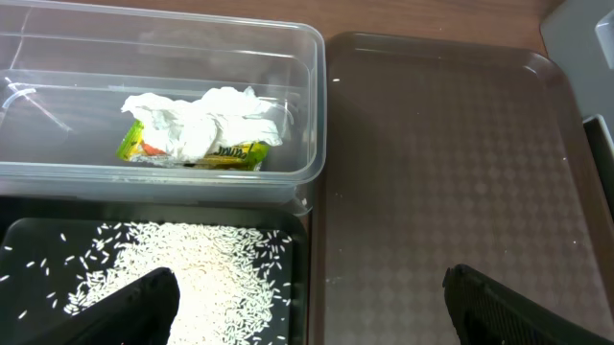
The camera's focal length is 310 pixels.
The forward distance from the fingertips along the gripper's pointing direction to the black tray near (35,218) is 15.2cm.
Taken left-right from the claw, the black tray near (35,218) is located 23.9cm to the left.
